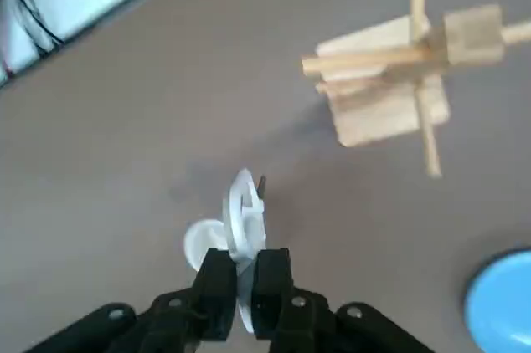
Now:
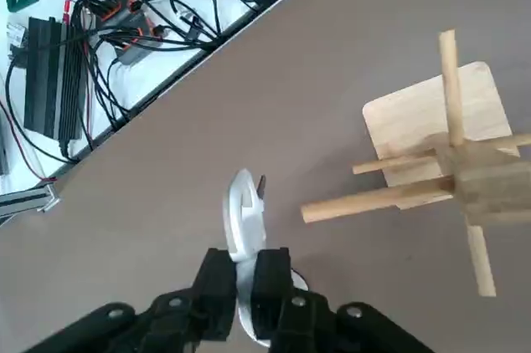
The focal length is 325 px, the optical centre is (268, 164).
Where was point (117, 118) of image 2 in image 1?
[45, 46]
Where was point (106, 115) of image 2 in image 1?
[31, 39]
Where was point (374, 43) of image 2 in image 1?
out of view
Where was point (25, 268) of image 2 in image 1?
out of view
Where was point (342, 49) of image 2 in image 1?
out of view
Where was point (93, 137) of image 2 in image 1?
[11, 65]
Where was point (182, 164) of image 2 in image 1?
[124, 99]
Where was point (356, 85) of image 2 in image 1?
[311, 26]
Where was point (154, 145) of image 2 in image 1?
[92, 77]
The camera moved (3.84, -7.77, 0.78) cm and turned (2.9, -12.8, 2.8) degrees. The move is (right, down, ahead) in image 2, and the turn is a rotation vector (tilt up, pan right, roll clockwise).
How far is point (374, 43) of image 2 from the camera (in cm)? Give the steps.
Match in image 1: out of view, so can't triangulate
Depth by eye ≈ 45.3 cm
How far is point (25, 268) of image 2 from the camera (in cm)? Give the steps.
Match in image 1: out of view, so can't triangulate
Depth by eye ≈ 88.2 cm
